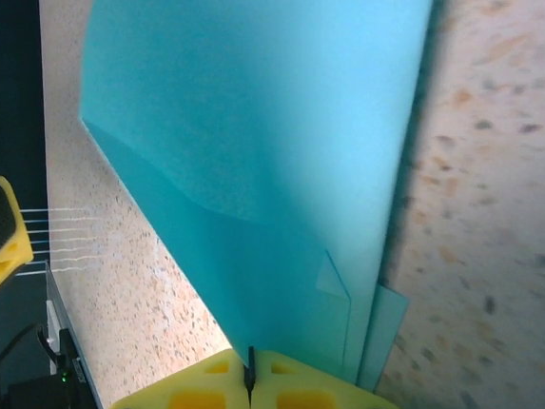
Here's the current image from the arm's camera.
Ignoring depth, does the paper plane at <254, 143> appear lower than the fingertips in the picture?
no
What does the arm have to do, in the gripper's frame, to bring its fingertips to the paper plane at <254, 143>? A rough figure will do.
right 0 centimetres, up 5 centimetres and forward 2 centimetres
